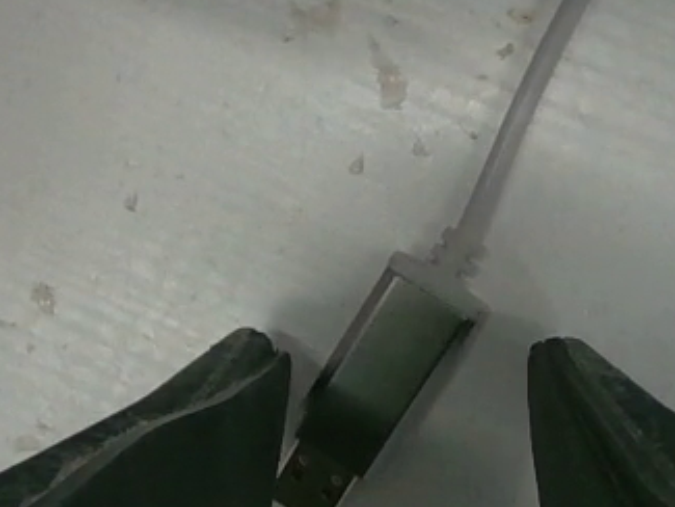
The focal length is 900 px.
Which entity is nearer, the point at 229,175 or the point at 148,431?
the point at 148,431

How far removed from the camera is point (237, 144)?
0.513 feet

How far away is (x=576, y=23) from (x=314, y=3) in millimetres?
44

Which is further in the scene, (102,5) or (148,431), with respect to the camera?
(102,5)

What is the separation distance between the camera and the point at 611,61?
5.75 inches

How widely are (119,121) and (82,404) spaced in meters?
0.050

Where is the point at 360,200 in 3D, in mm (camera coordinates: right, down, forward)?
(4, -9, 154)

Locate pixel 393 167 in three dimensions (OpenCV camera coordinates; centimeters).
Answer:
(1.0, -1.5, 15.3)

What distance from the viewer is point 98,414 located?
0.538 ft

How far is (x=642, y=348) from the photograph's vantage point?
0.491 ft

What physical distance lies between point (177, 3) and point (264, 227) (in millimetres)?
41

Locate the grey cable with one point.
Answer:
(563,36)

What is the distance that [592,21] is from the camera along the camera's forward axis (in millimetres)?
146

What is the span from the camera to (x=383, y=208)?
154 mm

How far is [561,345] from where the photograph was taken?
0.132 metres

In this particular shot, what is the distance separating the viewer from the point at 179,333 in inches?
6.32
